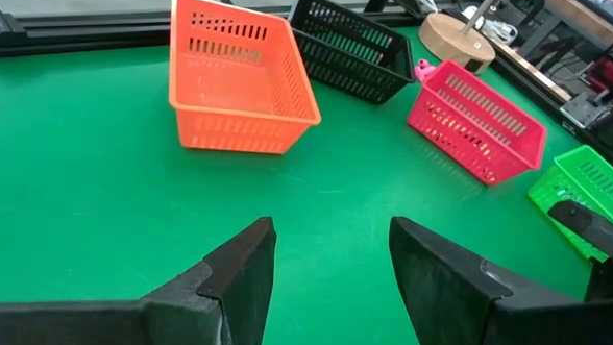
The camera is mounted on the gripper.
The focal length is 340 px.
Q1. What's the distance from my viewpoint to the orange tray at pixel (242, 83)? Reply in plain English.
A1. 35.3 centimetres or so.

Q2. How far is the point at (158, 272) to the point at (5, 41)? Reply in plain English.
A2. They're about 22.9 centimetres apart.

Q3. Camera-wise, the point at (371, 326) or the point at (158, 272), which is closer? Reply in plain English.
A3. the point at (158, 272)

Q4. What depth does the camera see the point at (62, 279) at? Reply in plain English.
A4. Depth: 19.4 centimetres.

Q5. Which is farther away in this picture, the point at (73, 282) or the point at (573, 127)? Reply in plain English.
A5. The more distant is the point at (573, 127).

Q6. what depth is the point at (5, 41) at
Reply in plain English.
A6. It's about 26.5 centimetres away.

